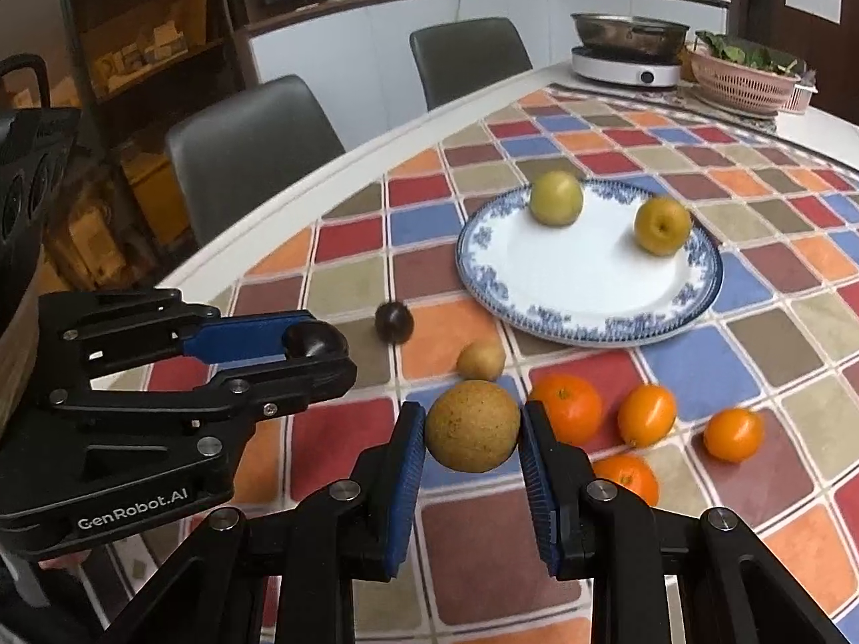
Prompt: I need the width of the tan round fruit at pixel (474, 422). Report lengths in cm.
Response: approx. 2.5 cm

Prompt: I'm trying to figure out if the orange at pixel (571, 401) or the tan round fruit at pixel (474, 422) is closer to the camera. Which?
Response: the tan round fruit

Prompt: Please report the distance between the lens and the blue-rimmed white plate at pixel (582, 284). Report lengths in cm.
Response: approx. 30.1 cm

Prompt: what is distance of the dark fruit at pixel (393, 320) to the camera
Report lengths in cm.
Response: approx. 26.9 cm

